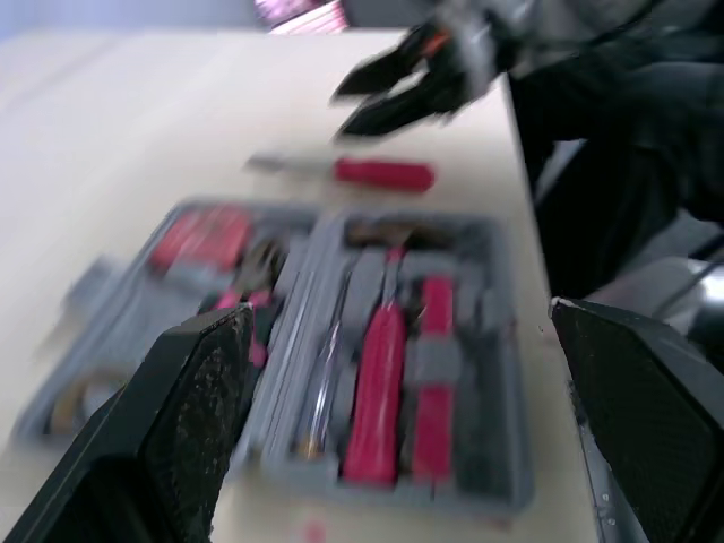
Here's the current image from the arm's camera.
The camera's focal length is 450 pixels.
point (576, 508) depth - 20 cm
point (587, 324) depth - 9 cm
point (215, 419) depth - 8 cm
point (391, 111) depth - 30 cm
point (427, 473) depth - 19 cm
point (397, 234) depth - 30 cm
